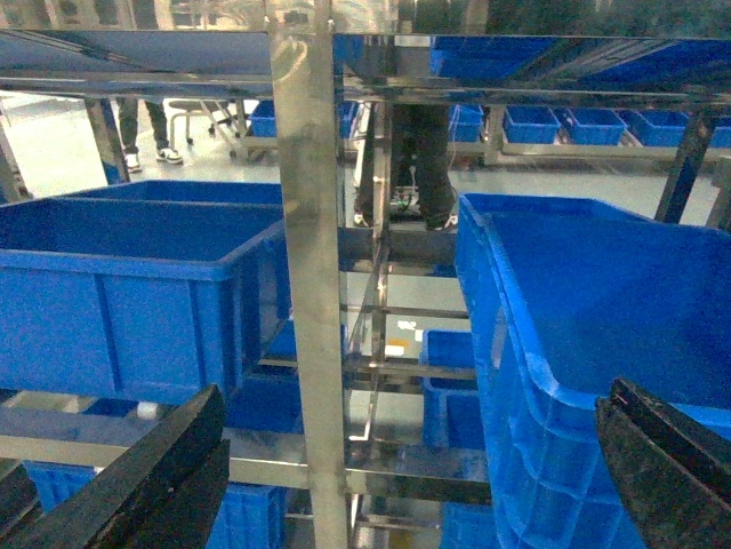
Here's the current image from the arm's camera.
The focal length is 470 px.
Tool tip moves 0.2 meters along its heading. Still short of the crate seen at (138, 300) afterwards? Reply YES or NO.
YES
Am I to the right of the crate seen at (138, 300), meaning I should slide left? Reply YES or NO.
YES
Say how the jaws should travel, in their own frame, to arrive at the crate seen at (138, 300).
0.246 meters left, 0.181 meters down, 0.322 meters forward
